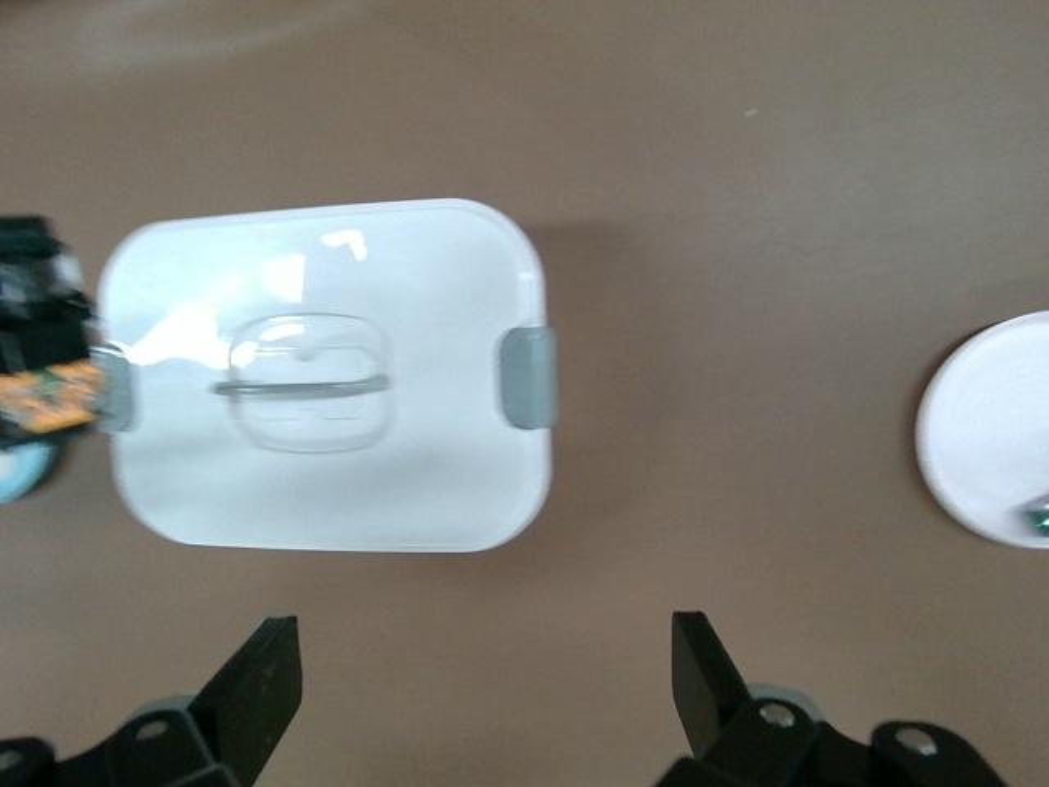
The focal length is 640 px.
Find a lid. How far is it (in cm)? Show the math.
Location: (412, 476)
Edge pixels: (318, 208), (341, 550)
Size in the image = sqrt((341 - 318)^2 + (550 - 208)^2) = 343 px
Actual size: about 24.2 cm
Depth = focal length * actual size / size in the image = 640 * 24.2 / 343 = 45.2 cm
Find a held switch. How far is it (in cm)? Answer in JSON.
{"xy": [48, 399], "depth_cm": 35.1}
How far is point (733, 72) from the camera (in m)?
0.52
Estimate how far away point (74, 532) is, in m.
0.66
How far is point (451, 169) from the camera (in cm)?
56.0
